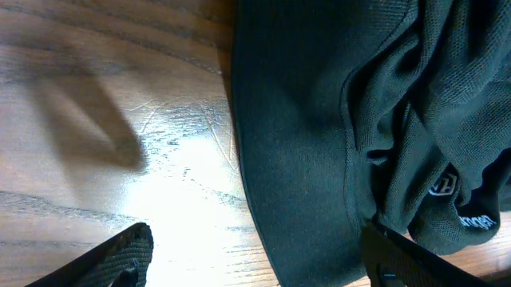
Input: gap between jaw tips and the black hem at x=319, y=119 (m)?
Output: 0.06 m away.
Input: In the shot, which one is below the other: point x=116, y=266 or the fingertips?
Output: Point x=116, y=266 appears below the fingertips in the shot.
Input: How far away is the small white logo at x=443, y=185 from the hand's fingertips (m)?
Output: Distance is 0.11 m.
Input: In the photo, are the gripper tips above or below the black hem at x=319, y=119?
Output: The gripper tips appear below the black hem at x=319, y=119 in the photo.
